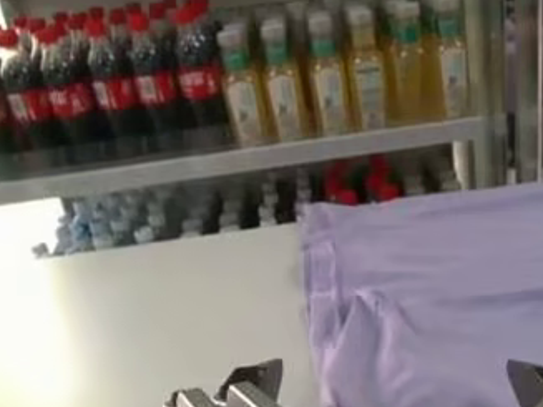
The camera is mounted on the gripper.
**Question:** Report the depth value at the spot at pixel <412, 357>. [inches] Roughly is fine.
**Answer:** Approx. 11 inches

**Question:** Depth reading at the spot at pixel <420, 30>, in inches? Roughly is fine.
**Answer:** Approx. 37 inches

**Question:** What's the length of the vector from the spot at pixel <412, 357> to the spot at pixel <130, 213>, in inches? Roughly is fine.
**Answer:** Approx. 38 inches

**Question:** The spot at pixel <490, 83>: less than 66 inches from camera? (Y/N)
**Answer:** Y

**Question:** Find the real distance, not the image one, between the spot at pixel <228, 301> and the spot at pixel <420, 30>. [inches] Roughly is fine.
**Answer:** Approx. 29 inches

